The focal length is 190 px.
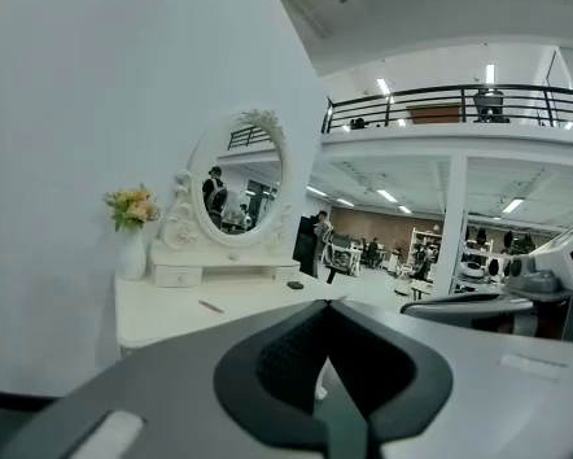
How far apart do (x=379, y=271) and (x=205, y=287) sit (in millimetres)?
5454

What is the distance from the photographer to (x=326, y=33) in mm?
3063

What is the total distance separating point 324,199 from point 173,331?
5.375m

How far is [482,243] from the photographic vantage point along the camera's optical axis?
6.387 ft

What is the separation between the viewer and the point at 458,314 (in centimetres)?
10.6

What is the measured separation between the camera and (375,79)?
3.706 meters

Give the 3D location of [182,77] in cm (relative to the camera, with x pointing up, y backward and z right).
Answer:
(60.2, -64.4, -45.7)

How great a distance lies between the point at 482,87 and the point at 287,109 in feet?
9.979

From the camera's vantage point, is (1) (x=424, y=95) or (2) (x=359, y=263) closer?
(1) (x=424, y=95)

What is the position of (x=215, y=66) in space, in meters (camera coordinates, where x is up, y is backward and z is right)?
(0.711, -0.709, -0.350)

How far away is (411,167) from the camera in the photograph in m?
2.841

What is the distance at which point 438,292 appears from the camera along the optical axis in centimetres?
193.7

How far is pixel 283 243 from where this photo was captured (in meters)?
1.191

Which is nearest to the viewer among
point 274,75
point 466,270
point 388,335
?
point 388,335

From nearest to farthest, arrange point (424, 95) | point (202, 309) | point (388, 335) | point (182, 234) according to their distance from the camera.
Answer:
point (388, 335), point (202, 309), point (182, 234), point (424, 95)

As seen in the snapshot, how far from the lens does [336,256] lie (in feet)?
18.320

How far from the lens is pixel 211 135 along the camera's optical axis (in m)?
0.783

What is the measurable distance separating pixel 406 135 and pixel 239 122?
2504 mm

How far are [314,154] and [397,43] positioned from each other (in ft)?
11.836

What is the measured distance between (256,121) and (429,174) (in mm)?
3369

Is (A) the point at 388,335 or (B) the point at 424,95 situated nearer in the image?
(A) the point at 388,335

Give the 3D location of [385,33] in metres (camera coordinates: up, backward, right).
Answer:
(3.807, -2.377, 1.743)

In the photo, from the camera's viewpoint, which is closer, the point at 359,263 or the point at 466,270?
the point at 466,270
